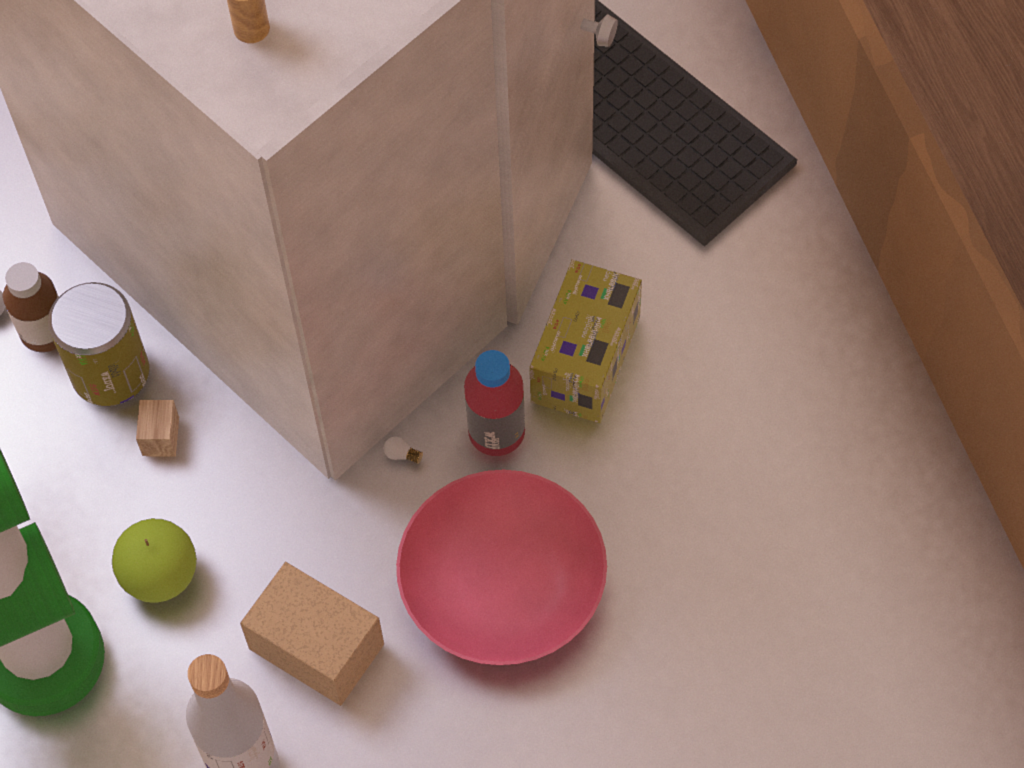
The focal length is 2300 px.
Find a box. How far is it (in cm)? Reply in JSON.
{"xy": [312, 633], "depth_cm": 195.5}
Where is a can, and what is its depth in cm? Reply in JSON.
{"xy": [99, 343], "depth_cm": 203.7}
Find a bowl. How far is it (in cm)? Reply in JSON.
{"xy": [501, 567], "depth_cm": 204.5}
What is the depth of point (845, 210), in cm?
221.1
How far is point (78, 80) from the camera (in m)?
1.82
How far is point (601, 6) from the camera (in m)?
2.31
